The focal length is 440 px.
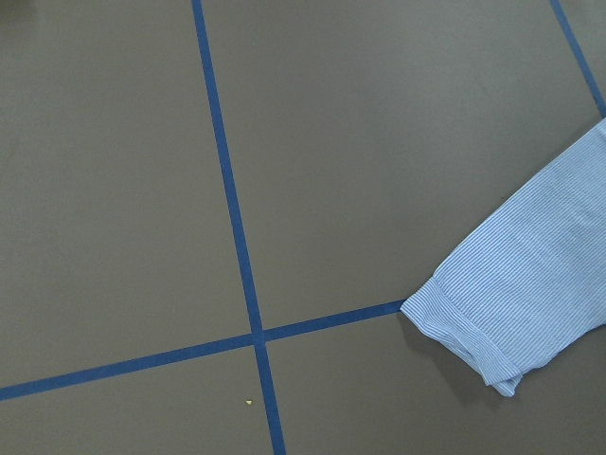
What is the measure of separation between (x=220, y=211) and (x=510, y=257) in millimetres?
275

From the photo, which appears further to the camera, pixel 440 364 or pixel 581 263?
pixel 581 263

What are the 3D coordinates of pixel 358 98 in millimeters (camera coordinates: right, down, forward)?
(57, -136, 454)

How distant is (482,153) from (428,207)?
3.28 inches

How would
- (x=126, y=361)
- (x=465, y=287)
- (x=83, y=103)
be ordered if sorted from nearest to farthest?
(x=126, y=361) → (x=465, y=287) → (x=83, y=103)

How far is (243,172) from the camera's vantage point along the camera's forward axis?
1.396ft

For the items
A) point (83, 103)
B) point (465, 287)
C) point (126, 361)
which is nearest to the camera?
point (126, 361)

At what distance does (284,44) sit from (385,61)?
109 mm

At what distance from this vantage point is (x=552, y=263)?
0.414m

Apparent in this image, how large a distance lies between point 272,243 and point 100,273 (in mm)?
155

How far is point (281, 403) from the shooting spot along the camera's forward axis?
1.220 feet

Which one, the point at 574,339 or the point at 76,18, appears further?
the point at 76,18

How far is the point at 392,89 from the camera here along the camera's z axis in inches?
18.07

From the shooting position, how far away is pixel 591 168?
0.442 m

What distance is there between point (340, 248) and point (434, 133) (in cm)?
15.7

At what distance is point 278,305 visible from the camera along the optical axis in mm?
394

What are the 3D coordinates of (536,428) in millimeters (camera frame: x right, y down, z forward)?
(200, 171, 377)

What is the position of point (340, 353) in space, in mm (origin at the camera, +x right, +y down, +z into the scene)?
(32, 107, 385)

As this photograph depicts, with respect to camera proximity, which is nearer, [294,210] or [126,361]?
[126,361]

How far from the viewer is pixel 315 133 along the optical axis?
441 mm

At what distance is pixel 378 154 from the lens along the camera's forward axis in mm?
439

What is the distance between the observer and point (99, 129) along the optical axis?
0.430m

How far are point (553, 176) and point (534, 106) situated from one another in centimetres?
8.1
